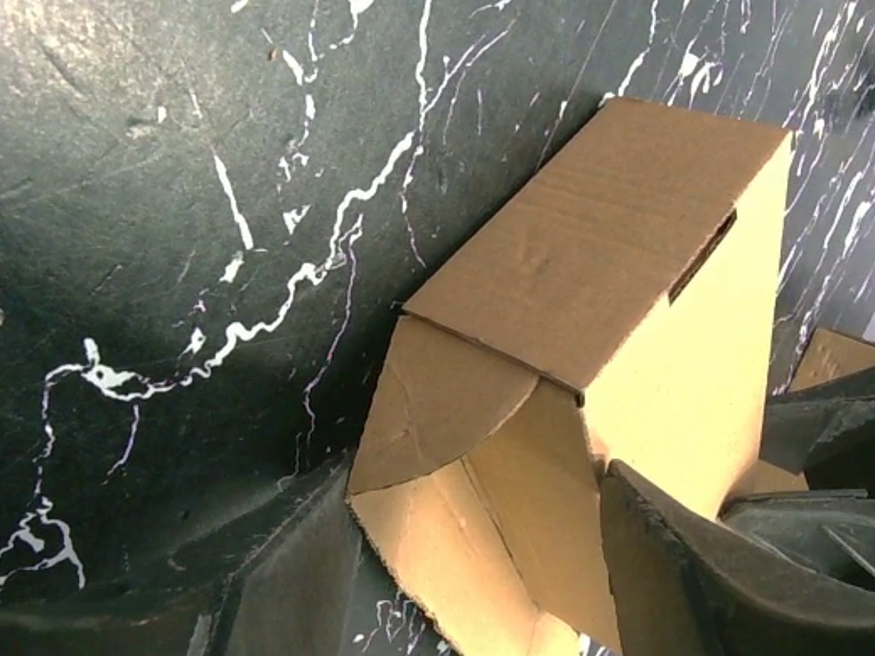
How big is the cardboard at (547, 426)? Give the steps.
Physical size ≈ 14.9 cm
Edge pixels: (420, 603), (766, 126)
Size in the image = √((766 − 420)² + (603 − 126)²) = 589 px
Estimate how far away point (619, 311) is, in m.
0.13
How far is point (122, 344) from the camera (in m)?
0.11
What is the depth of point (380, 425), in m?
0.14
